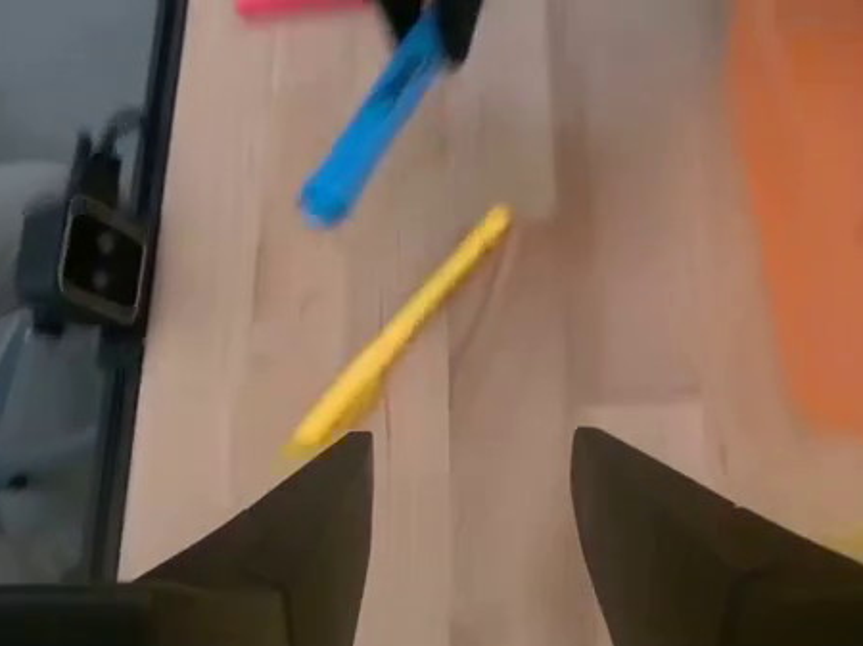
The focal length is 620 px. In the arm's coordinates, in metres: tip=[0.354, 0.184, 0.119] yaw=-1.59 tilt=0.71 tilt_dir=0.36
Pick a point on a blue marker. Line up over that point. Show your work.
Blue marker: at (332, 190)
Spot straight below the gripper: (556, 497)
Gap right in the picture ≈ -0.062 m
Gap up in the picture ≈ 0.097 m
Picture right, in the arm's axes = (cos(yaw), sin(yaw)) = (cos(-1.59), sin(-1.59)) = (-0.019, -1.000)
Picture up, in the arm's axes = (-sin(yaw), cos(yaw)) = (1.000, -0.019)
Move = gap right × picture right + gap up × picture up = -0.062 × (-0.019, -1.000) + 0.097 × (1.000, -0.019) = (0.098, 0.060) m
New position = tip + move = (0.354, 0.184) + (0.098, 0.060) = (0.452, 0.244) m
Length of the move = √(0.098² + 0.060²) = 0.115 m
Lined up already (within 0.02 m)? 0.115 ≥ 0.02, so no
